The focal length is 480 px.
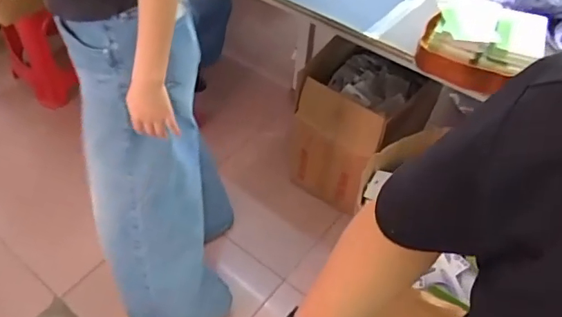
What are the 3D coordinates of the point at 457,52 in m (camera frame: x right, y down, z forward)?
(0.401, -0.240, 1.095)

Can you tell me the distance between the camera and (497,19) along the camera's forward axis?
3.898 feet

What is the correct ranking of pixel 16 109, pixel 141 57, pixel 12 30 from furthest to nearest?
pixel 16 109 > pixel 12 30 > pixel 141 57

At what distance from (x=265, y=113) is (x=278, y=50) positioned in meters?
0.46

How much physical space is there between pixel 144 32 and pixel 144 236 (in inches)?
19.45

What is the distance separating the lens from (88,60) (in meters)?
0.82

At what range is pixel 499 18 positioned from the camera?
1.19 meters

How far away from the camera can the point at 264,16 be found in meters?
2.04

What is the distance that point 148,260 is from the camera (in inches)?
43.50

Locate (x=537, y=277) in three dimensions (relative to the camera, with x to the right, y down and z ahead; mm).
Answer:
(139, 65, 266)

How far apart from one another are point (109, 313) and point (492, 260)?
4.391 ft

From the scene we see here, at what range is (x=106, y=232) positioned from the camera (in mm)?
1044

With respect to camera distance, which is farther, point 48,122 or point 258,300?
point 48,122

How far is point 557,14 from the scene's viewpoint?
1.24 metres

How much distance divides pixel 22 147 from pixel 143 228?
1448mm

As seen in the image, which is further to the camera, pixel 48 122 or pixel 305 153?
pixel 48 122

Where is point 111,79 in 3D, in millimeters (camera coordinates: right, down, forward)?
(-297, -139, 825)

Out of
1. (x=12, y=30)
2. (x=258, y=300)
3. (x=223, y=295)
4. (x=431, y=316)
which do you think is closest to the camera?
(x=431, y=316)

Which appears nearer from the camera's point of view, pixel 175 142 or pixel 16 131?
pixel 175 142

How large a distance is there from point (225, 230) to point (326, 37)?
32.05 inches

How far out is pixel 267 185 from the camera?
1800 mm

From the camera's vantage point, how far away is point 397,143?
4.141 ft

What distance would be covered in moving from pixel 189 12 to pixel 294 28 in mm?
1324
